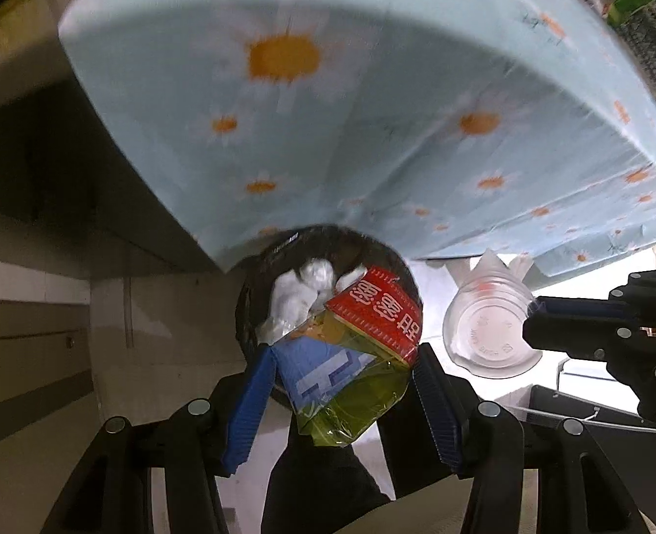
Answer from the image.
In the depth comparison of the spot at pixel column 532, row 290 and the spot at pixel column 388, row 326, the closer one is the spot at pixel column 388, row 326.
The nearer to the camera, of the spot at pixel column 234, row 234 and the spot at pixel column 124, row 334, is the spot at pixel column 234, row 234.
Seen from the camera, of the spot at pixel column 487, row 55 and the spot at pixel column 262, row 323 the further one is the spot at pixel column 262, row 323.
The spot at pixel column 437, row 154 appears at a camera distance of 6.8 inches.
